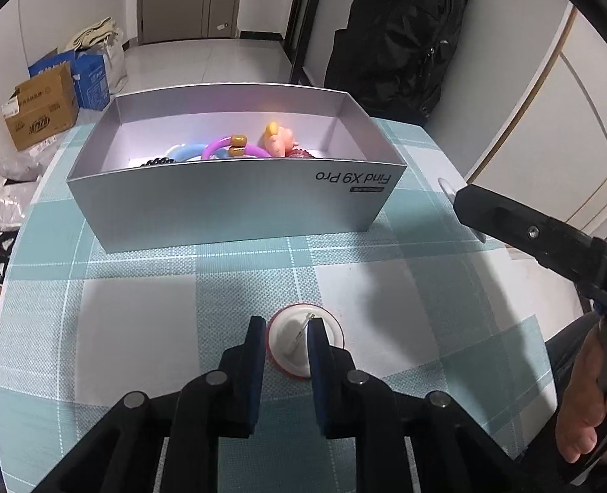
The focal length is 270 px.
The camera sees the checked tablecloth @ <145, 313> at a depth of 124 millimeters.
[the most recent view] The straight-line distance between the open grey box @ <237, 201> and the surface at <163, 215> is 40 millimeters.
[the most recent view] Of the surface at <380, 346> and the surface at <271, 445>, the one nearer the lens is the surface at <271, 445>.
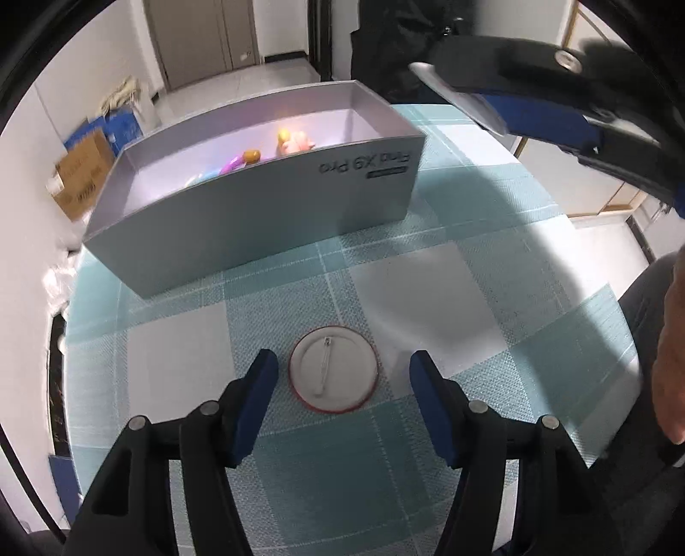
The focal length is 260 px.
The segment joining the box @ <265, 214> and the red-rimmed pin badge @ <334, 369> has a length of 79 millimeters.
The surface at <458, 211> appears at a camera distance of 166 millimeters.
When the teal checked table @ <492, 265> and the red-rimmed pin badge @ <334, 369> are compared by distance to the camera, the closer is the red-rimmed pin badge.
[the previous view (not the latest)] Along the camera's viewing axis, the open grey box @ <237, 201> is 134 millimeters out.
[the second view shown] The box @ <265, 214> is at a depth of 118 millimeters.
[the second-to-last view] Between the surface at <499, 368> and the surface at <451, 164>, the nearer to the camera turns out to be the surface at <499, 368>.
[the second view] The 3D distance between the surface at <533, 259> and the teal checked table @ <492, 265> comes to 40 millimeters.
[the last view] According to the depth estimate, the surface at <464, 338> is 125 millimeters from the camera.
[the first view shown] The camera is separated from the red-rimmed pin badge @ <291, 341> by 129 millimeters.
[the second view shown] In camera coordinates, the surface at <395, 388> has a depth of 114 millimeters.
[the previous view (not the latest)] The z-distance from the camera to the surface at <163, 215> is 126 millimeters.
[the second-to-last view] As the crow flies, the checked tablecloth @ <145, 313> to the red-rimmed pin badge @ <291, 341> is 80 millimeters.
